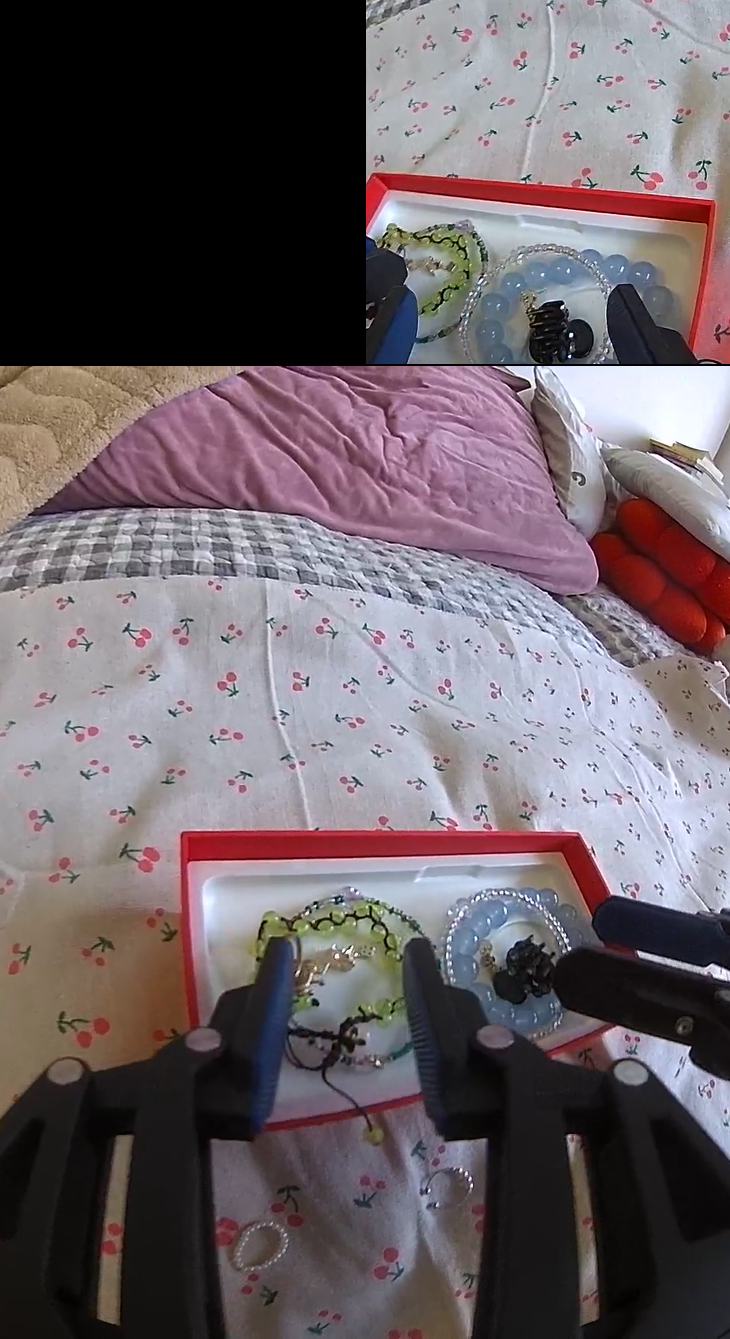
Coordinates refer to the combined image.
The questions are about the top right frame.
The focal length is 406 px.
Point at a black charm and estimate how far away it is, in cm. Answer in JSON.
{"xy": [553, 332], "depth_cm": 14.1}
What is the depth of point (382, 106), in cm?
33.7
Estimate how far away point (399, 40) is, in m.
0.362
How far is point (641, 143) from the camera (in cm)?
21.9
